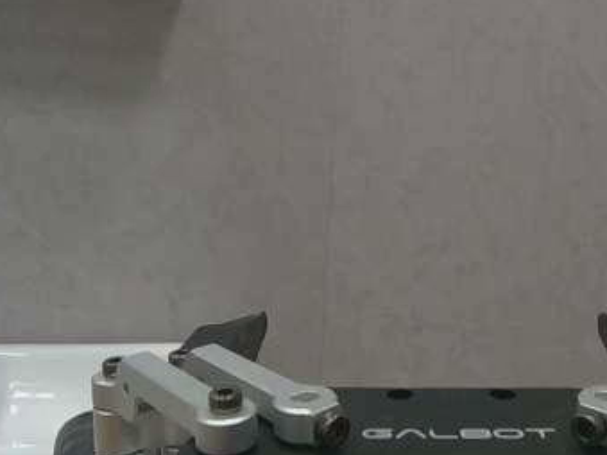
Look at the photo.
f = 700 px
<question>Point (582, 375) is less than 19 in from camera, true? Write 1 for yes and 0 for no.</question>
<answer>0</answer>
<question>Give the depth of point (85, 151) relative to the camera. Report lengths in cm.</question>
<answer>Roughly 73.5 cm from the viewpoint.</answer>
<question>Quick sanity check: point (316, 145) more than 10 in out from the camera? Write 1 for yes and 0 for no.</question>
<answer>1</answer>
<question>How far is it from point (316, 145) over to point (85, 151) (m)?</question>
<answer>That's roughly 0.235 m.</answer>
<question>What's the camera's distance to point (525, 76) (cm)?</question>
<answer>Point (525, 76) sits about 79.3 cm away.</answer>
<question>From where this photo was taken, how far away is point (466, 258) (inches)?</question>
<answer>Point (466, 258) sits about 31.7 in away.</answer>
